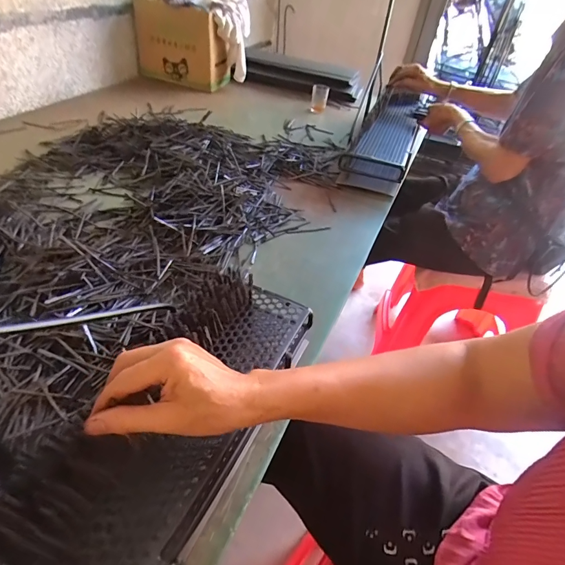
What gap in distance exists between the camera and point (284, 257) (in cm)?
67.9

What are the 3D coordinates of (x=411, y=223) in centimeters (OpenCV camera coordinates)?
(32.5, -14.9, 92.4)

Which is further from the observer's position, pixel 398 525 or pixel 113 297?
pixel 113 297

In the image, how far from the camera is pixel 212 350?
42.3 centimetres

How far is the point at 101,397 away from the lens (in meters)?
0.278

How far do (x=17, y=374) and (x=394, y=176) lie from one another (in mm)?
808

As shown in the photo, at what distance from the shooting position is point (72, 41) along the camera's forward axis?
116.9 cm

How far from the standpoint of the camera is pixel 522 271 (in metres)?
0.887

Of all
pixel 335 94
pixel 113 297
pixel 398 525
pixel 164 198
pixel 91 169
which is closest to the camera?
pixel 398 525

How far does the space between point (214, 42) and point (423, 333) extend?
120.8 centimetres

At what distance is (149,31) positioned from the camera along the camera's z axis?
1333mm

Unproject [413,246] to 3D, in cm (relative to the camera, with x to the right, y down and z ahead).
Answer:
(33.0, -9.1, 92.7)

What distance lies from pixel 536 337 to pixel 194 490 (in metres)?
0.319

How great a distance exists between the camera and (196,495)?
13.46 inches

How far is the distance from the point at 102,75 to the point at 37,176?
71.2 cm

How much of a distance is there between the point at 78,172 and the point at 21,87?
0.479 meters

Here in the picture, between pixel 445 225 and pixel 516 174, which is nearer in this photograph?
pixel 516 174

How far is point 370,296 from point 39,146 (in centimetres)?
122.5

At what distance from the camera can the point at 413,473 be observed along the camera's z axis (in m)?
0.418

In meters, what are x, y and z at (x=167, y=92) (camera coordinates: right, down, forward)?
(-0.406, -0.667, 1.292)

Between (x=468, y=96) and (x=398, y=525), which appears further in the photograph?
(x=468, y=96)

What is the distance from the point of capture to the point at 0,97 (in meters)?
1.026

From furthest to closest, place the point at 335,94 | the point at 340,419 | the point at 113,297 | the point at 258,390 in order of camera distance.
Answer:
the point at 335,94 → the point at 113,297 → the point at 340,419 → the point at 258,390
